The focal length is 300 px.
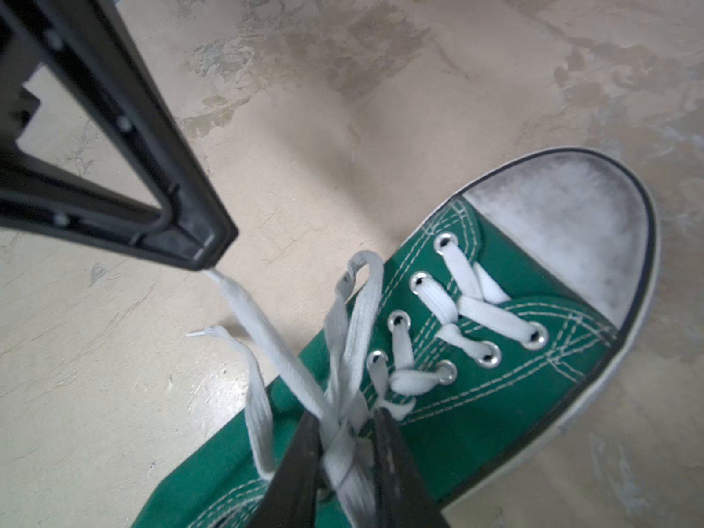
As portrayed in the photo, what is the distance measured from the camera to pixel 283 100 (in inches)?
9.29

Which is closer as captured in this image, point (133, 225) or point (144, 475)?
point (133, 225)

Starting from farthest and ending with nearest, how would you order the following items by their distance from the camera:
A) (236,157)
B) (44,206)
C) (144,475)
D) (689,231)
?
(236,157) > (144,475) > (689,231) > (44,206)

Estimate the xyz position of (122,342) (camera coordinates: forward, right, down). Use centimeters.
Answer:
(19.9, -15.5, 5.0)

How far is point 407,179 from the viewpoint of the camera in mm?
182

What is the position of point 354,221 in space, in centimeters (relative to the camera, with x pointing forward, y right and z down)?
(18.2, 0.1, -2.5)

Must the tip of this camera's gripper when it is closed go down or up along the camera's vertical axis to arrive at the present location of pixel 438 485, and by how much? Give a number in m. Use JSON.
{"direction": "down", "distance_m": 0.024}

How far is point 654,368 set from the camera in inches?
4.83

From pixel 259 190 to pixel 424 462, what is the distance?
0.180m

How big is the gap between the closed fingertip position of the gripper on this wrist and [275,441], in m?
0.031

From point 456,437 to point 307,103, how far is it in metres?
0.223

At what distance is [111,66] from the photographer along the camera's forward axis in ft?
0.192

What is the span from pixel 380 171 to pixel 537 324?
0.121 metres

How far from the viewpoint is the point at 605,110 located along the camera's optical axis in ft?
0.536

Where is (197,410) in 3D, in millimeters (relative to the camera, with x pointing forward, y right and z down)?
(169, -88, 78)

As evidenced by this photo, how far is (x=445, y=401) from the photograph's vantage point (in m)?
0.112

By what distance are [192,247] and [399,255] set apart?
0.081 m

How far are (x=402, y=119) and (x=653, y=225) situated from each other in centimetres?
14.0

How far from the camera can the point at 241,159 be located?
0.226 metres

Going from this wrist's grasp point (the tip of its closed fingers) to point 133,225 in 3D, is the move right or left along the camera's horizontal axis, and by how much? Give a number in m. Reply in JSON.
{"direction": "left", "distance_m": 0.049}

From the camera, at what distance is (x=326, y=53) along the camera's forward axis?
241 mm

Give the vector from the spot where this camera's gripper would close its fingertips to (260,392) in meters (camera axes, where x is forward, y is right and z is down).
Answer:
(0.022, -0.033, -0.002)

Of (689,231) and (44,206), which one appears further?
(689,231)

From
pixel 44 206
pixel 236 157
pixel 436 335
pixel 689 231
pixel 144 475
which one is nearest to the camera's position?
pixel 44 206

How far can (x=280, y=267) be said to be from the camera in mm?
185

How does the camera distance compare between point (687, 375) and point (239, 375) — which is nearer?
point (687, 375)

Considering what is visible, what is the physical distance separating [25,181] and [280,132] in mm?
177
